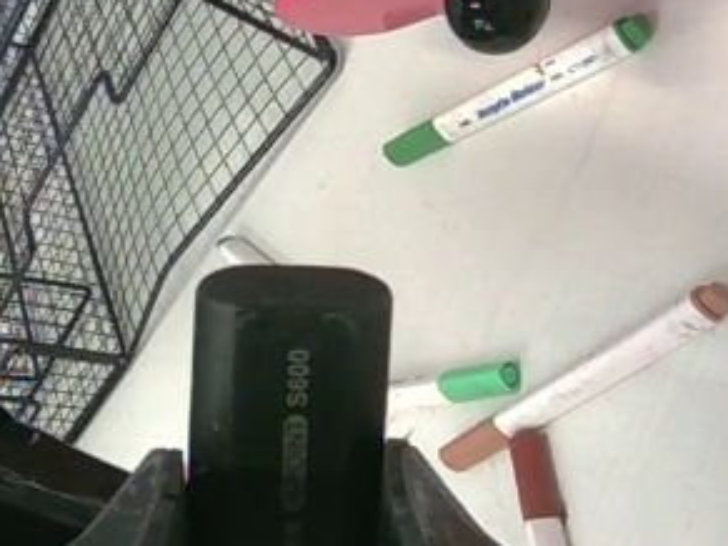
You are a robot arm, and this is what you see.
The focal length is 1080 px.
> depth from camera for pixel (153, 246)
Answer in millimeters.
594 millimeters
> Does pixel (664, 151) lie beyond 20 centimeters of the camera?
yes
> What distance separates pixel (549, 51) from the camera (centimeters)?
41.0 centimeters
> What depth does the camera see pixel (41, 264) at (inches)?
27.2 inches
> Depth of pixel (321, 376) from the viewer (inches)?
5.1 inches
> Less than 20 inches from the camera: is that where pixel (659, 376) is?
yes
